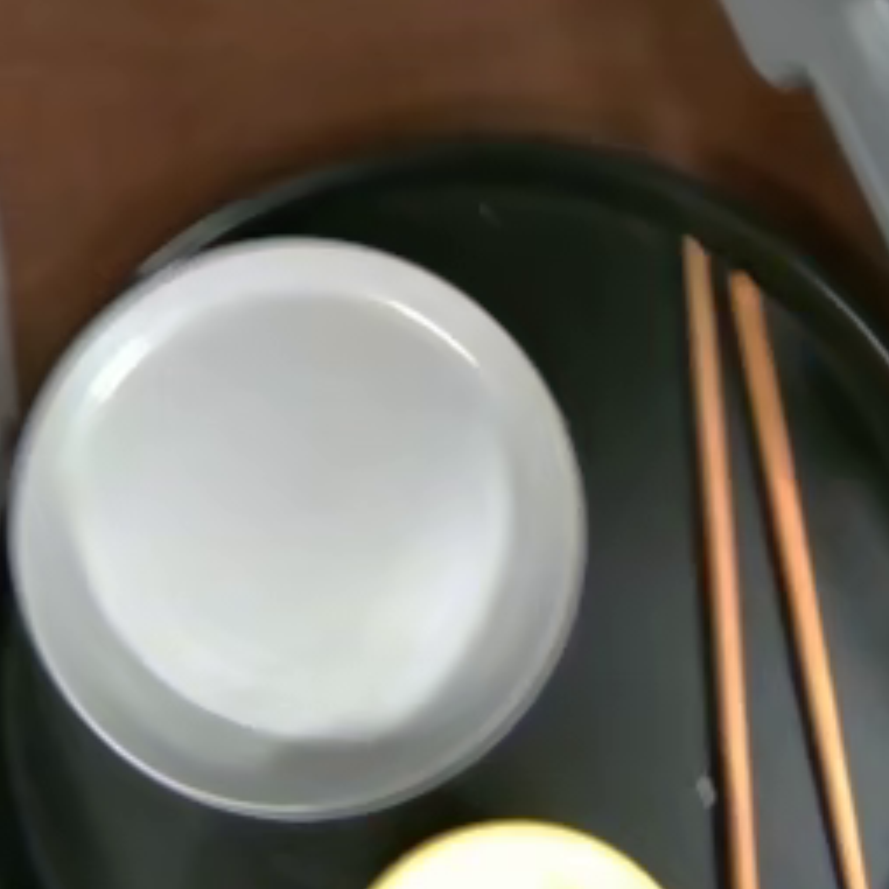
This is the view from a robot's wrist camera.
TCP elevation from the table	30 centimetres.
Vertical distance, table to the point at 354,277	2 centimetres.
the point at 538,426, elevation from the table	2 centimetres.
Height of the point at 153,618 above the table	0 centimetres.
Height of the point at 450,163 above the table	2 centimetres.
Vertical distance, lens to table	40 centimetres.
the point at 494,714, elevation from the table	2 centimetres.
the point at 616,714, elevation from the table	0 centimetres.
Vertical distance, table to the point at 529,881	3 centimetres.
